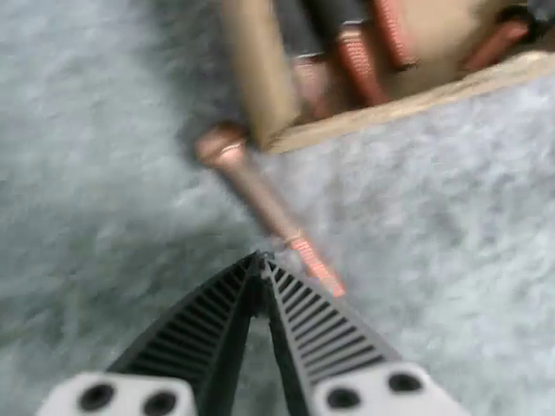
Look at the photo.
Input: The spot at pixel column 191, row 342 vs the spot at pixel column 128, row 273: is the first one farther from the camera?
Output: no
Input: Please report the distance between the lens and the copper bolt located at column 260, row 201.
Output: 0.142 m or so.
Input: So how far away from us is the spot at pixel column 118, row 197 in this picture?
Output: The depth is 0.143 m.
